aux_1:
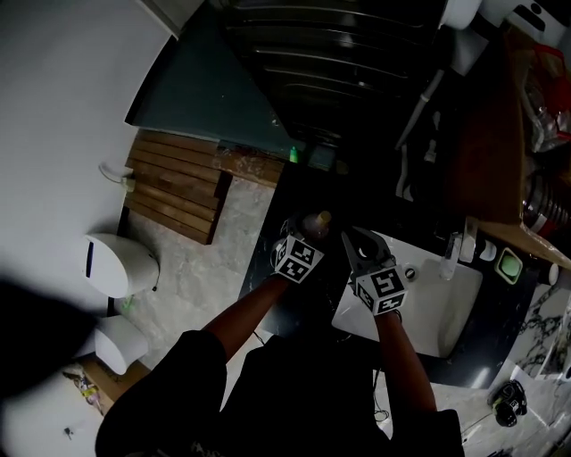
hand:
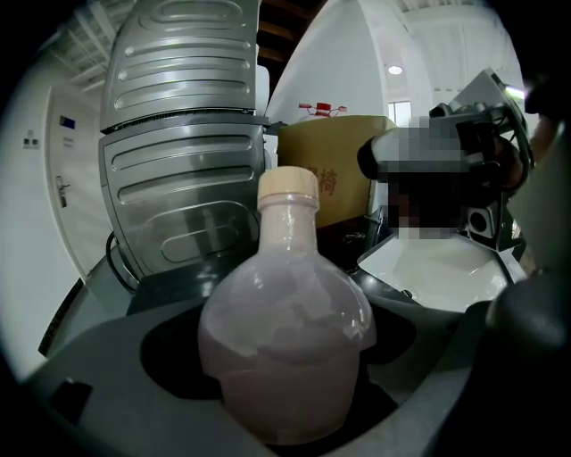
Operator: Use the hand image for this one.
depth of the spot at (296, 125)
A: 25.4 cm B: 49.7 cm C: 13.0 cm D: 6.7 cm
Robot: B
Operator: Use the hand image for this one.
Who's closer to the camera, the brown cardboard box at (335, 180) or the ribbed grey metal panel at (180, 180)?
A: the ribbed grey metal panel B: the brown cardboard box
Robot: A
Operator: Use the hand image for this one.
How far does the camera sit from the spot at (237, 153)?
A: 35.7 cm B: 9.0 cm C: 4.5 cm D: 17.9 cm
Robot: A
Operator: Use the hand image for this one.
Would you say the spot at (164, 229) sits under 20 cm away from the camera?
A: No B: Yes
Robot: A
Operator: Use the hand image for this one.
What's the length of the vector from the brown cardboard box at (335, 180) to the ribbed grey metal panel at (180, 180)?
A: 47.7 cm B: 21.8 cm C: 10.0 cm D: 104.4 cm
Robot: A
